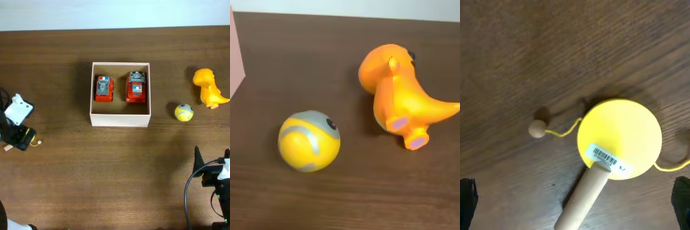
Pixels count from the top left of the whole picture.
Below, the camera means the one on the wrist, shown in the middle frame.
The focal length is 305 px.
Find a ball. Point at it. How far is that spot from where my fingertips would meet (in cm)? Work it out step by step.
Where the fingertips would meet: at (338, 214), depth ≈ 9.5 cm
Ball: at (309, 141), depth ≈ 27.7 cm
Ahead = object depth - fingertip depth = 27.7 - 9.5 = 18.2 cm
Right of the fingertips ≈ -2.7 cm
Down from the fingertips ≈ 0.1 cm
Straight-line distance = √(ahead² + right² + down²) = √(18.2² + (-2.7)² + 0.1²) = 18.4 cm
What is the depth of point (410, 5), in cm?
58.4
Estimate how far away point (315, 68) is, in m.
0.45
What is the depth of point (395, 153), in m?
0.32
